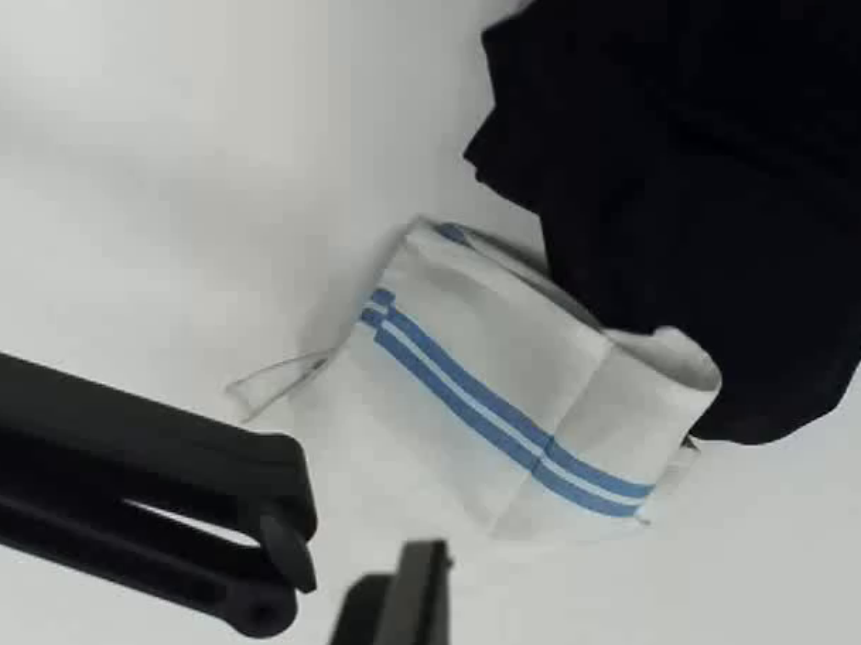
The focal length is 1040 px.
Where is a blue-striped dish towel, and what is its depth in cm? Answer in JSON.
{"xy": [518, 392], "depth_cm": 56.6}
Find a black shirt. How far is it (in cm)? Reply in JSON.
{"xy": [730, 180], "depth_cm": 54.2}
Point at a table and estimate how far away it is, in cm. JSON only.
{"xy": [120, 164], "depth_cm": 53.3}
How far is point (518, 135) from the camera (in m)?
0.556
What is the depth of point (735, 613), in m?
0.735
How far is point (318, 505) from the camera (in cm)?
56.3
